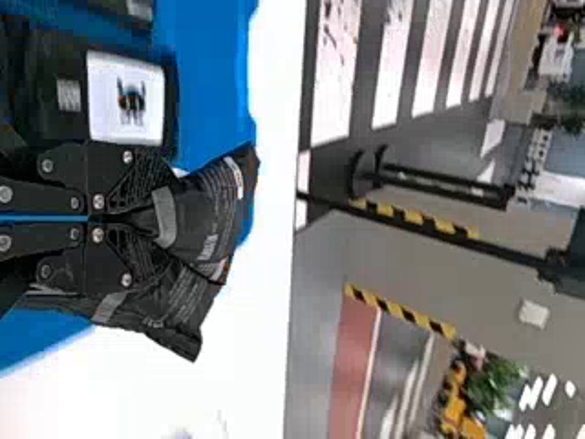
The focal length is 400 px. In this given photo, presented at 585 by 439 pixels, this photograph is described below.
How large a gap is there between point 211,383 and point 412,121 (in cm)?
302.4

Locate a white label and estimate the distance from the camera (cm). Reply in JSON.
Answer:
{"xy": [127, 99], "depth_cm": 28.8}

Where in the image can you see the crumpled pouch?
(218, 207)

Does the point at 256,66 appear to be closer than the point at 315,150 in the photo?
Yes

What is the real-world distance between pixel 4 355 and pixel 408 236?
7.927 feet

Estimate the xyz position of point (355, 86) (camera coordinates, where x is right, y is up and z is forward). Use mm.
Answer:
(358, 751, 2225)

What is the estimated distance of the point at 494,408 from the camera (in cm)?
911.8

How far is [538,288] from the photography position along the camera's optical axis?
2099 mm

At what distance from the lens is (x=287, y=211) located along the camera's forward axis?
57.0cm

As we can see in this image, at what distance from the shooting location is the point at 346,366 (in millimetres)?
3444

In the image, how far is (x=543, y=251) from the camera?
2097 mm

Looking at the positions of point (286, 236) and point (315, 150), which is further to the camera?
point (315, 150)

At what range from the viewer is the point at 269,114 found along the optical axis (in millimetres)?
476

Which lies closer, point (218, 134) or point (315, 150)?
point (218, 134)

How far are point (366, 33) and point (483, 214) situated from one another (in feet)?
4.356

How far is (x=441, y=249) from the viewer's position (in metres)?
2.364

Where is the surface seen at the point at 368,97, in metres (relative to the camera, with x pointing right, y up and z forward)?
(0.463, 0.742, 2.394)

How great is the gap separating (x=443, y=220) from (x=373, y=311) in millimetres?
1466

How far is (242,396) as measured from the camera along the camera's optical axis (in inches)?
23.73
